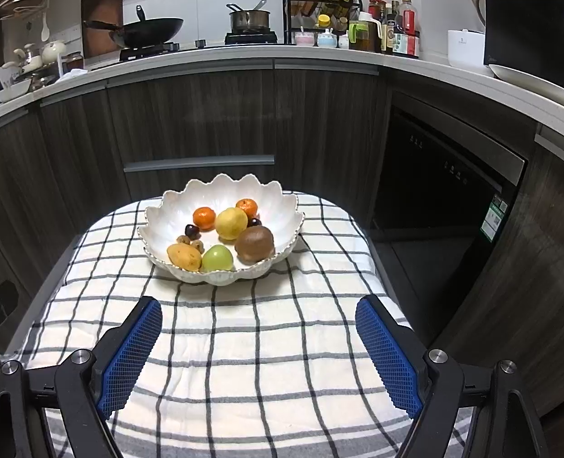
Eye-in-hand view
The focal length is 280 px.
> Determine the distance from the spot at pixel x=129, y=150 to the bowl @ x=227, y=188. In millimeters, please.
599 mm
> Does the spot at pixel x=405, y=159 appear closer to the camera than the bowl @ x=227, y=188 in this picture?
no
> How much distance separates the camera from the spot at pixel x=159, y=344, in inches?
13.0 in
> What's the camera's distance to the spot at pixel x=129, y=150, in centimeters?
91.0 cm
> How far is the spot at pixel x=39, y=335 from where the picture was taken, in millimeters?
294 mm
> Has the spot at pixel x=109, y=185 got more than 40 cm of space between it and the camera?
yes
